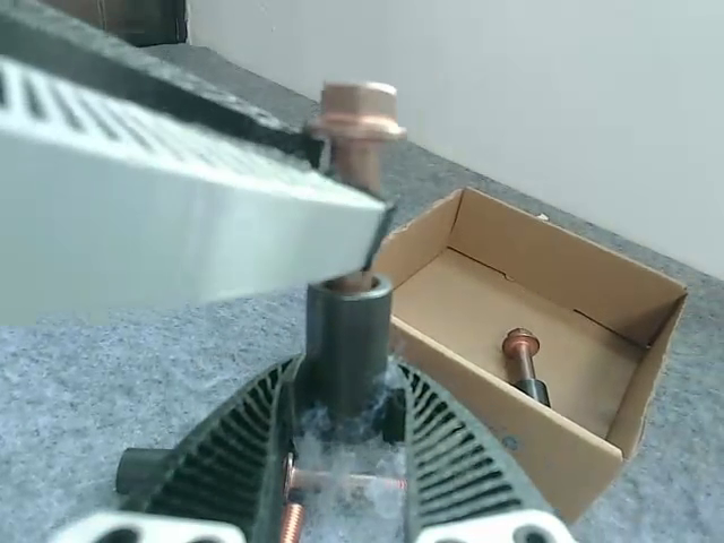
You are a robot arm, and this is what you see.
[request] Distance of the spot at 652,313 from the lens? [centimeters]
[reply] 31.1
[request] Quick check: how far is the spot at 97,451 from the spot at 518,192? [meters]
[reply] 0.398
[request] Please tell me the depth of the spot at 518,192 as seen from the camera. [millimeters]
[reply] 485
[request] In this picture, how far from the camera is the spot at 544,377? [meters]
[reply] 0.293
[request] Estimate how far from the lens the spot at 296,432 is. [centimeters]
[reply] 10.9
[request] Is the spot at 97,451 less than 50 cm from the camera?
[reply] Yes
